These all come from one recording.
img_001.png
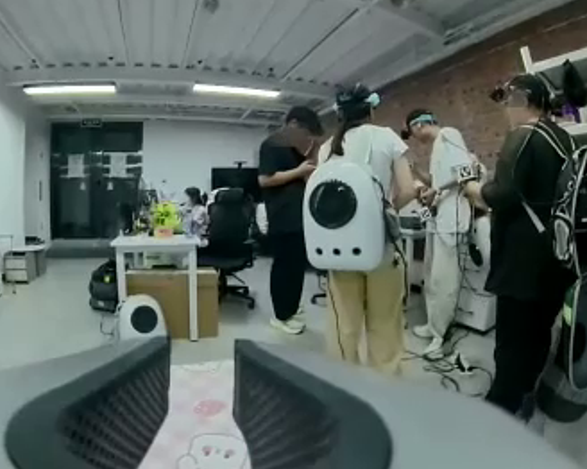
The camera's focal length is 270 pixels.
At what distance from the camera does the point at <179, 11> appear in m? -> Somewhere near 1.86 metres.
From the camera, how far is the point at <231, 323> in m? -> The point at <231, 323> sits about 2.19 metres away.
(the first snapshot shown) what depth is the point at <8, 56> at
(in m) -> The depth is 1.51 metres.
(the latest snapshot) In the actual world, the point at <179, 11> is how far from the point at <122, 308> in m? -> Roughly 2.64 metres.
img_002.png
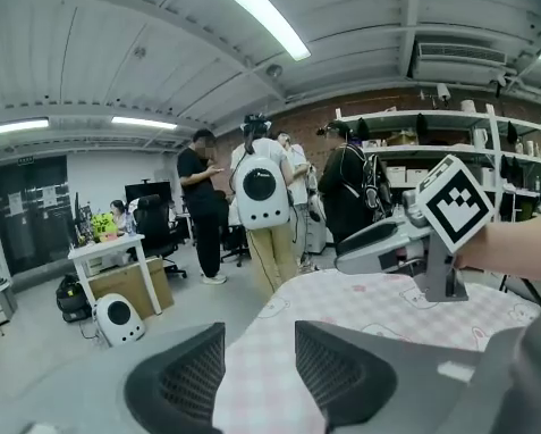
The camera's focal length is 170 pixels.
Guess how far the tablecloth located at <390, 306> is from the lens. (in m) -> I'd estimate 0.28 metres.
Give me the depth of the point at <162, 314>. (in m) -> 1.24 metres, roughly.
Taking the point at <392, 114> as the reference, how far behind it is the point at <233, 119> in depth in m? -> That's about 1.79 metres.
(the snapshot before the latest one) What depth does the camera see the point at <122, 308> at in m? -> Looks like 1.44 metres.
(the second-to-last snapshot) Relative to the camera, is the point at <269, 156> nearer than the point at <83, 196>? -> yes
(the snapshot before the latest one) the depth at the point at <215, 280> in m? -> It's roughly 1.89 metres from the lens.
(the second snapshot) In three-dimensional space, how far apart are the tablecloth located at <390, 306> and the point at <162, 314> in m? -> It comes to 1.72 metres.
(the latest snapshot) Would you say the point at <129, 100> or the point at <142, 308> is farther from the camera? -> I think the point at <129, 100>.
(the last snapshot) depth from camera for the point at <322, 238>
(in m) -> It's 2.63 metres away.
